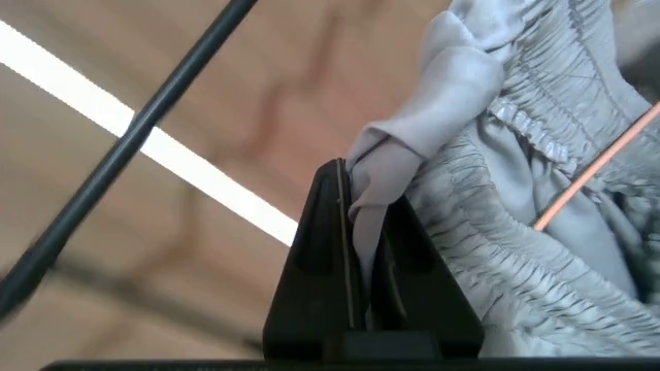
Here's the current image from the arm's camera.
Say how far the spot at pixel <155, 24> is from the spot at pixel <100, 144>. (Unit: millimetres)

About 198 mm apart.

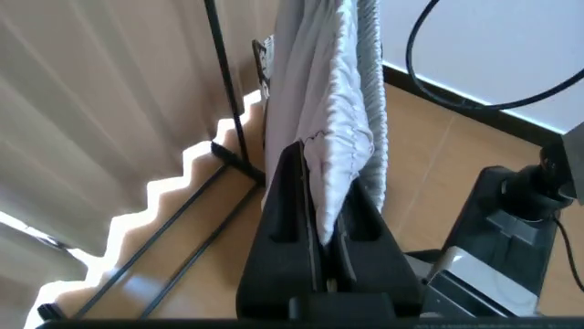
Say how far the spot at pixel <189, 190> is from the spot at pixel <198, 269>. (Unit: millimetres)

About 295 mm apart.

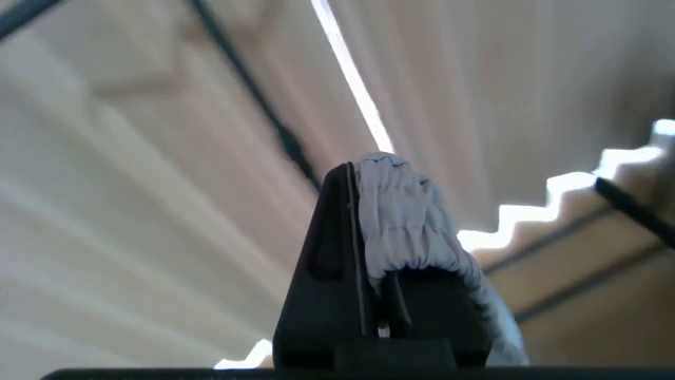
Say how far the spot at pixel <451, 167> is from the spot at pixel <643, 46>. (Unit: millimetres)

About 530 mm apart.

